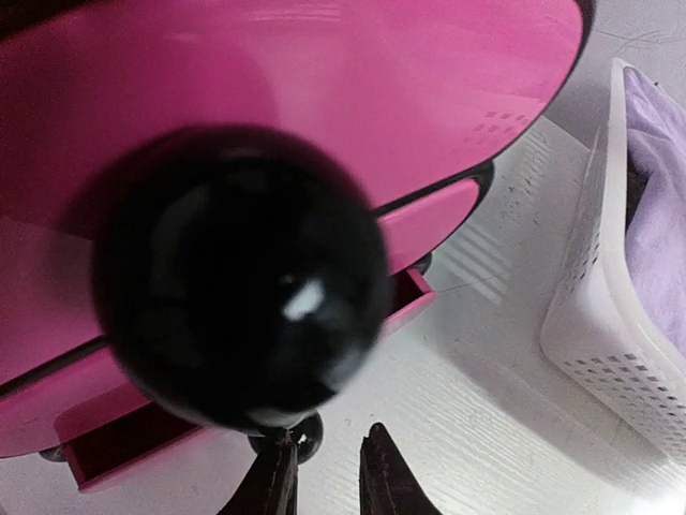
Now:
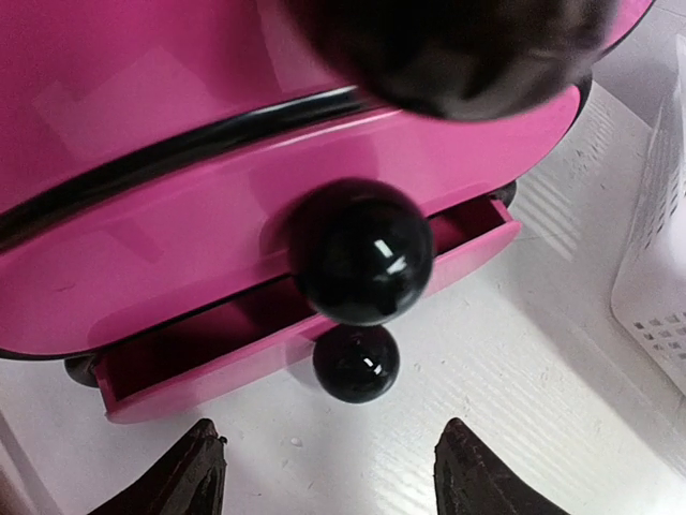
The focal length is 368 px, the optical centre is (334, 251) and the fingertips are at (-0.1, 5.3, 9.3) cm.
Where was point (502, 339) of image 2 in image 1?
[429, 389]
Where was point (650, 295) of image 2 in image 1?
[574, 339]
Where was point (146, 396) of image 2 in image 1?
[111, 475]
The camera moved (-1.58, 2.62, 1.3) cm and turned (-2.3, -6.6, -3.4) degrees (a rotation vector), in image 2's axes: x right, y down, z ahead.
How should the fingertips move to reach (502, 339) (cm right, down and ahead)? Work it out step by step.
Match in image 1: (429, 389)
Lens distortion: too large to triangulate
Estimated depth: about 16.6 cm
Right of the camera: about 8.3 cm
Down from the camera: about 4.3 cm
Offset = (right, down, depth) - fingertips = (8.3, 4.3, 16.6) - (-0.1, 5.3, 9.3) = (8.4, -1.0, 7.3) cm
Would closing now pinch that exact spot? no
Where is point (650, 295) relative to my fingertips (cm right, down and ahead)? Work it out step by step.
Match in image 1: (574, 339)
Lens distortion: too large to triangulate
Estimated depth: about 13.4 cm
Right of the camera: about 15.7 cm
Down from the camera: about 2.2 cm
Offset = (right, down, depth) - fingertips = (15.7, 2.2, 13.4) - (-0.1, 5.3, 9.3) = (15.8, -3.1, 4.1) cm
Would closing now pinch that exact spot? no
